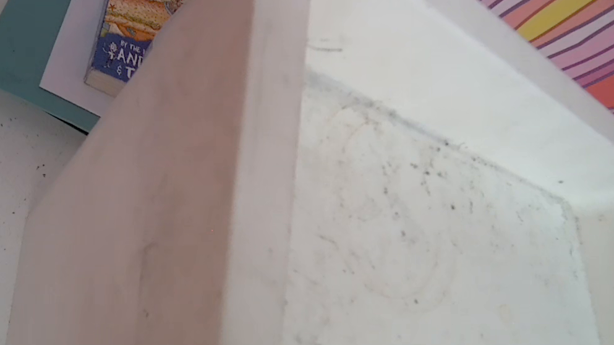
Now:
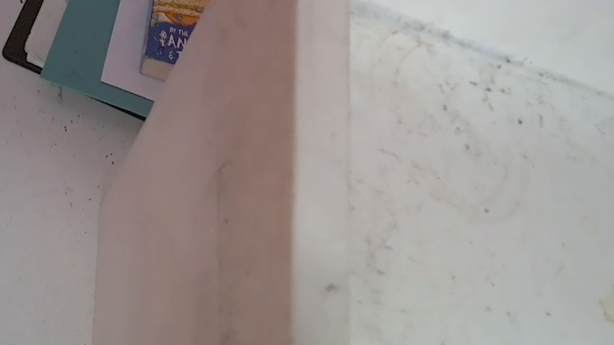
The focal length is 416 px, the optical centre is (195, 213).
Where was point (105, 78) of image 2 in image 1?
[44, 84]
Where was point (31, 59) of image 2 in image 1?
out of view
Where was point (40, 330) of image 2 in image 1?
out of view
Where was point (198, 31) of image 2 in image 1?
[137, 77]
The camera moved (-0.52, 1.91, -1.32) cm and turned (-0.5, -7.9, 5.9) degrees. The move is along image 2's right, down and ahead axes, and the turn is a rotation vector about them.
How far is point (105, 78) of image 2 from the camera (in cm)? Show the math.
Same point in image 1: (44, 84)
Lens distortion: small, but non-square pixels can throw off triangulation
Depth ≈ 33.9 cm
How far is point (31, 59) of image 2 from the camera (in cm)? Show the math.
Same point in image 1: out of view, so can't triangulate
Depth ≈ 34.1 cm
